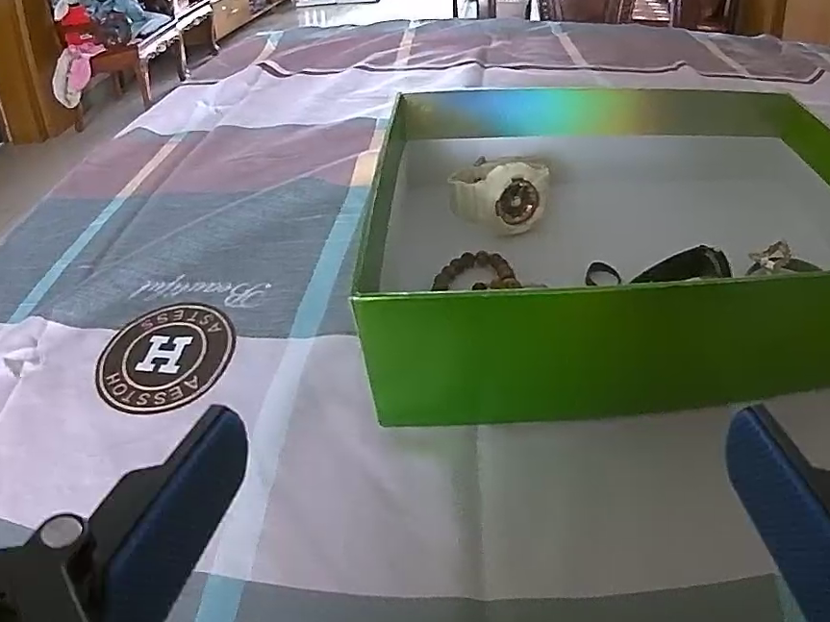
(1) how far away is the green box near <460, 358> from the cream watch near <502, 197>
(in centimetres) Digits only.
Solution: 14.2
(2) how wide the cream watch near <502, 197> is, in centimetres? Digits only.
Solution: 5.7
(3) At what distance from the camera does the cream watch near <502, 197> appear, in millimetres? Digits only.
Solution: 341
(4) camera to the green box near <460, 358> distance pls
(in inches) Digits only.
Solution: 8.6
